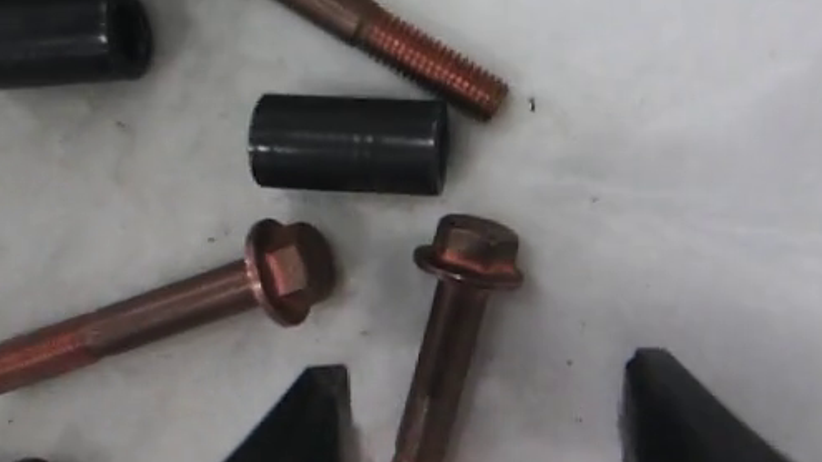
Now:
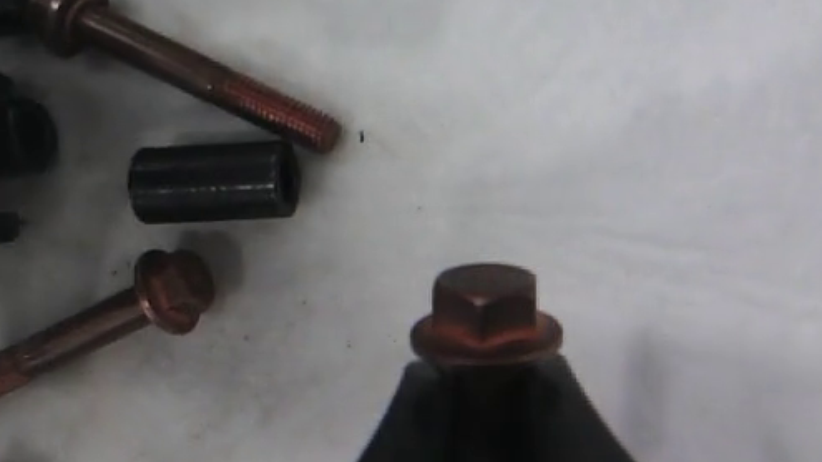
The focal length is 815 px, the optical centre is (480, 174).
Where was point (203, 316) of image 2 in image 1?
[316, 307]
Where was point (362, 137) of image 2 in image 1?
[533, 105]
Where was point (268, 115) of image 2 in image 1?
[423, 67]
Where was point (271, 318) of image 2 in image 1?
[396, 314]
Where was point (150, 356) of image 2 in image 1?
[243, 345]
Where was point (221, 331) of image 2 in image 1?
[333, 324]
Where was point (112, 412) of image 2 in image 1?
[190, 408]
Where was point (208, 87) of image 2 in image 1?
[352, 25]
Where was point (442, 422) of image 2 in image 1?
on the gripper
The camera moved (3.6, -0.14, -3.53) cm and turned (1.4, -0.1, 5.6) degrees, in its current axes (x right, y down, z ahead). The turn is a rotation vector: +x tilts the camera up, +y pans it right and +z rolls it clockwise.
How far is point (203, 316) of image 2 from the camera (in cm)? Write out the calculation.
Same point in image 1: (316, 307)
Lens distortion: small
Without the rotation = (316, 307) rotated by (-1.4, 0.1, -5.6) degrees = (332, 343)
Disparity in x = 332 - 203 = 129 px
Pixels from centre = 332 - 480 = -148 px
Depth = (focal length · move right - pixels from centre · move ahead) / disparity = (815 · 3.6 - (-148) · (-3.53)) / 129 = (2934 - 522.44) / 129 = 2411.56 / 129 = 18.7 cm
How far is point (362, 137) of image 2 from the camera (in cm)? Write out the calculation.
Same point in image 1: (533, 105)
Lens distortion: small
Without the rotation = (533, 105) rotated by (-1.4, 0.1, -5.6) degrees = (528, 120)
Disparity in x = 528 - 362 = 166 px
Pixels from centre = 528 - 480 = 48 px
Depth = (focal length · move right - pixels from centre · move ahead) / disparity = (815 · 3.6 - 48 · (-3.53)) / 166 = (2934 - (-169.44)) / 166 = 3103.44 / 166 = 18.7 cm
